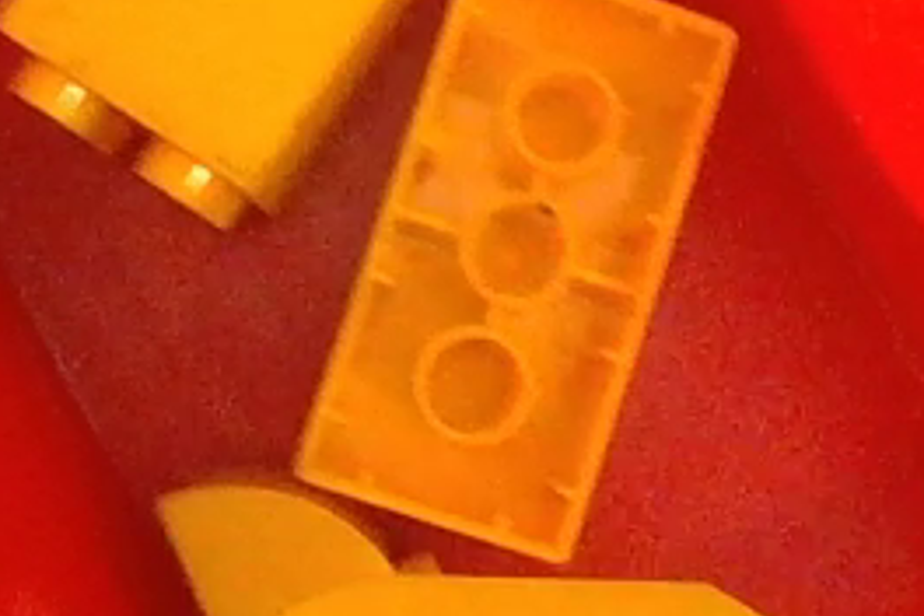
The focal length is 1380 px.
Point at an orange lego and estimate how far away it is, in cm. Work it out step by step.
Pixel: (519, 250)
Edge pixels: (387, 207), (656, 296)
Size in the image = sqrt((656 - 387)^2 + (296 - 207)^2) = 283 px
Actual size ≈ 3.1 cm
Depth = focal length * actual size / size in the image = 1380 * 3.1 / 283 = 15.1 cm
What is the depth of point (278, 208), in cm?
17.1
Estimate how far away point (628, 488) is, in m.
0.178
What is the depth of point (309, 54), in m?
0.142
